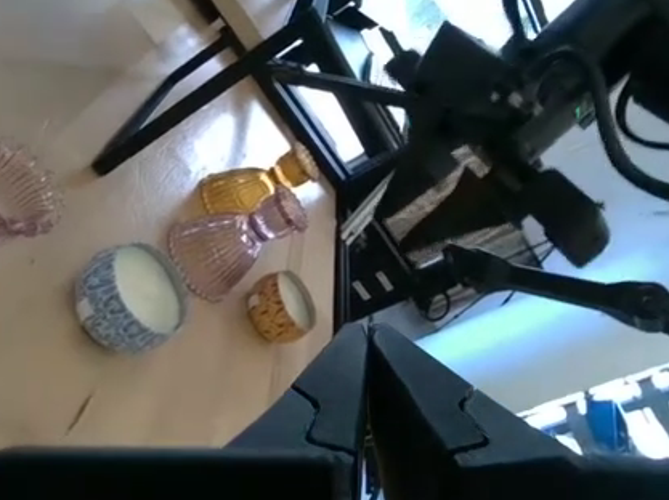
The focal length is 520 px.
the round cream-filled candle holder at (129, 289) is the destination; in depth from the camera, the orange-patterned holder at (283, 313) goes closer
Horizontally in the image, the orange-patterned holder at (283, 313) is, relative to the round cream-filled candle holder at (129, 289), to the right.
